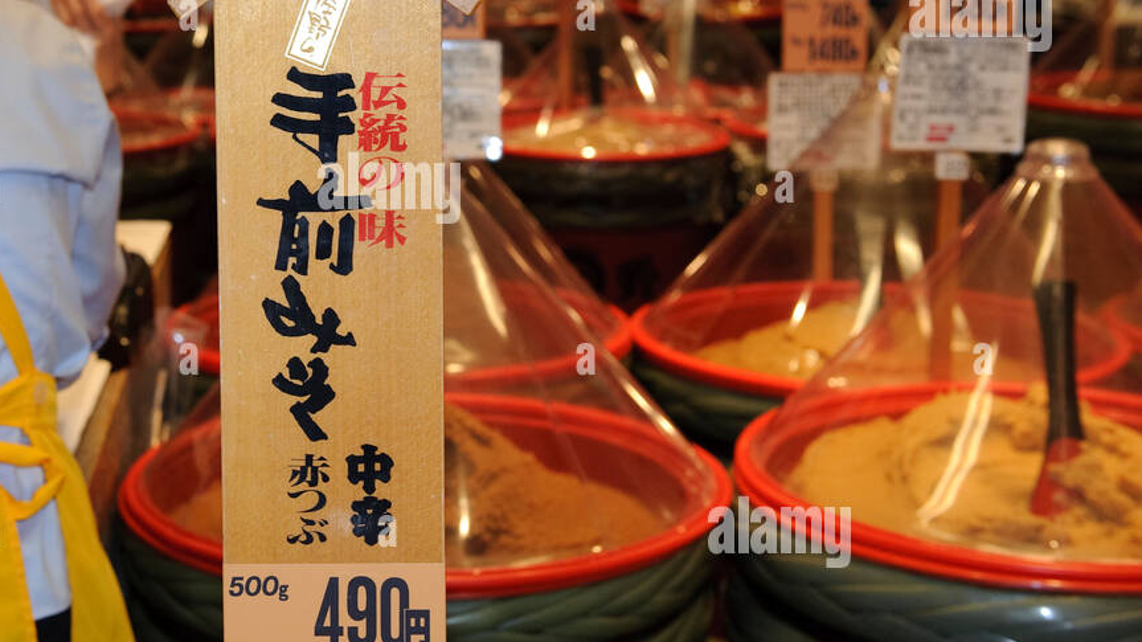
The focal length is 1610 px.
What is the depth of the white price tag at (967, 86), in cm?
280.7
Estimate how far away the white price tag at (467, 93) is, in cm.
277.5
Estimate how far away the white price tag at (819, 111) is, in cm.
359.2
